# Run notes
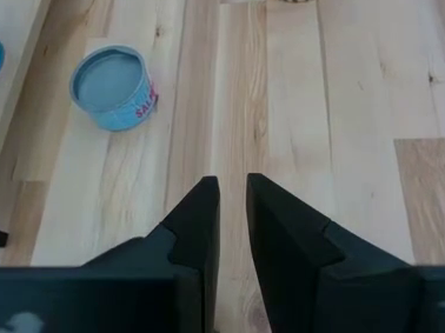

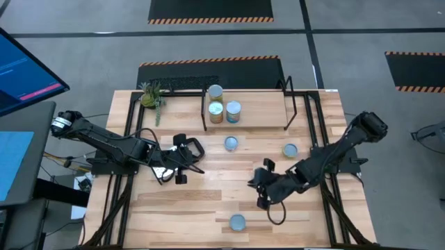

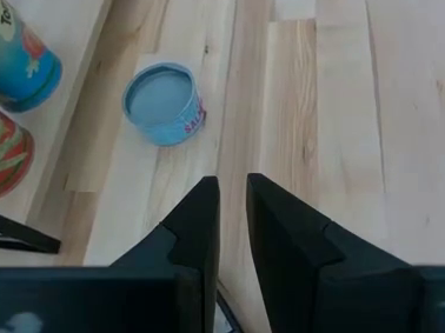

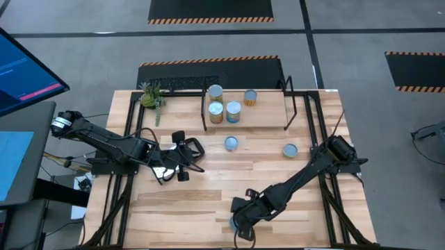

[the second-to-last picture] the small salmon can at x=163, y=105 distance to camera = 324 mm
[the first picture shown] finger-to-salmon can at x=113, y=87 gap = 224 mm
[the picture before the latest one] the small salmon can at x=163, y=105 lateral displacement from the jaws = left by 37 mm
